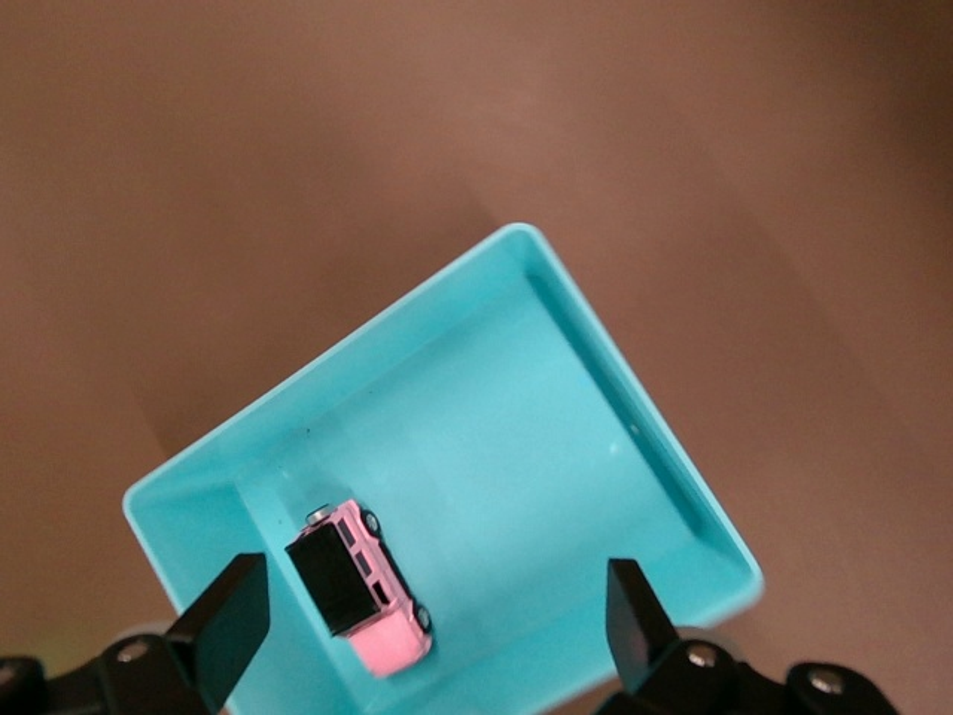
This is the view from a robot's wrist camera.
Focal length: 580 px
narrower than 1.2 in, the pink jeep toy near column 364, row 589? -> no
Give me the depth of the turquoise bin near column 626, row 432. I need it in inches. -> 15.7 in
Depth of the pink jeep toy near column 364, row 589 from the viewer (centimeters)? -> 38.6 cm
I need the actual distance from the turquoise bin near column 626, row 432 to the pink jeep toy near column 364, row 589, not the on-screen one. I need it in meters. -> 0.207 m
